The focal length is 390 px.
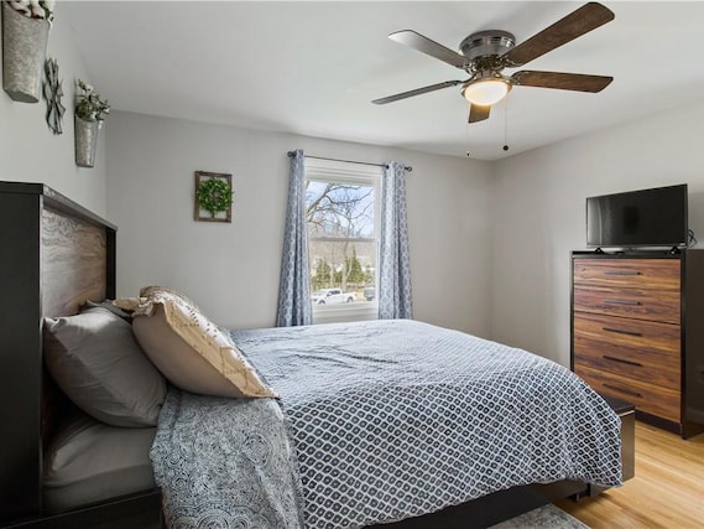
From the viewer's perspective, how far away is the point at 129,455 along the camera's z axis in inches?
44.0

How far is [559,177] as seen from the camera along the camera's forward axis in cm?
408

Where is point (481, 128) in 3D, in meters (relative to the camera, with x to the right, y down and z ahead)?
(1.21, -1.27, 3.65)

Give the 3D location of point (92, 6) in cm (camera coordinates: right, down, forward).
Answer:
(-126, -125, 193)

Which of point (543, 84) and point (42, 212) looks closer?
point (42, 212)

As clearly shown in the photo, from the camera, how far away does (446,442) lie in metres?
1.52

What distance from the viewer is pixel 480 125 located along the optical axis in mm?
3580

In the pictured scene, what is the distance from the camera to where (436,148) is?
4311 mm

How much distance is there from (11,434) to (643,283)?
144 inches

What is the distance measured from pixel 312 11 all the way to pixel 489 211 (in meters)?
3.55

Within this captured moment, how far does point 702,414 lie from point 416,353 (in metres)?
2.34

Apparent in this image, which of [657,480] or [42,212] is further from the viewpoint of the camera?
[657,480]

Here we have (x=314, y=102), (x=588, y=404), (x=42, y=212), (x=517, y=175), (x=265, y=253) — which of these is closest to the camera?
(x=42, y=212)

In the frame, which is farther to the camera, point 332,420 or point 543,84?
point 543,84

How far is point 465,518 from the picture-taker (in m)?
1.67

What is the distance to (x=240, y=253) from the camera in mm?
3677

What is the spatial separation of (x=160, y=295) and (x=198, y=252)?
2050 mm

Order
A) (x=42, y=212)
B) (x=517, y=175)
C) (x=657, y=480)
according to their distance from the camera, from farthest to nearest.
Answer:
1. (x=517, y=175)
2. (x=657, y=480)
3. (x=42, y=212)

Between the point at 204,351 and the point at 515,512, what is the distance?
1569mm

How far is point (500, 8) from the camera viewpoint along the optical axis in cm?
191

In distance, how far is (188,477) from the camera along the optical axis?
3.59 ft

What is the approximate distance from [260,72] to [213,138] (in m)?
1.19

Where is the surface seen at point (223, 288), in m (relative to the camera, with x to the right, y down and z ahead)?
(-1.17, 0.21, 3.61)
